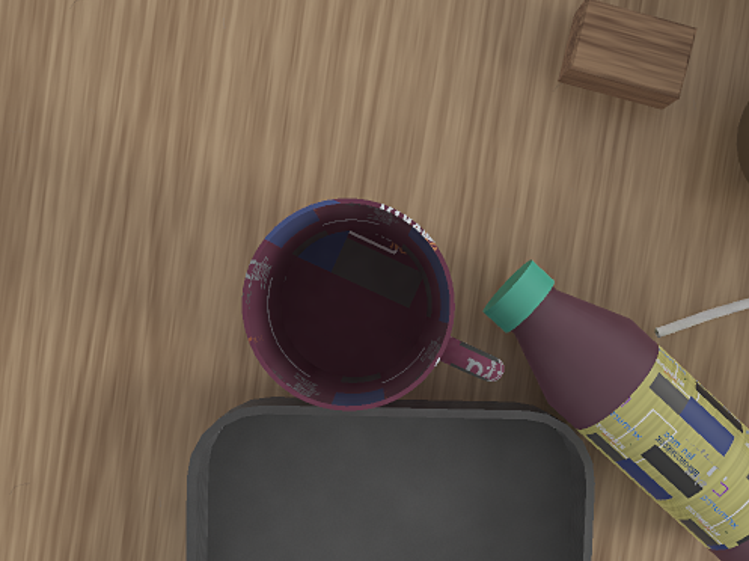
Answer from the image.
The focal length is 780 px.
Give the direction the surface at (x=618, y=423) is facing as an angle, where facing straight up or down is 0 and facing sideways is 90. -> Approximately 31 deg.
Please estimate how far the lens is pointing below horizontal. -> Approximately 88 deg.
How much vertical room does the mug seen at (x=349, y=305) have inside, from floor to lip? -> Approximately 0.076 m.
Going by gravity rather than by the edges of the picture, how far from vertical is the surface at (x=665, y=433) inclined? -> Approximately 82 deg.
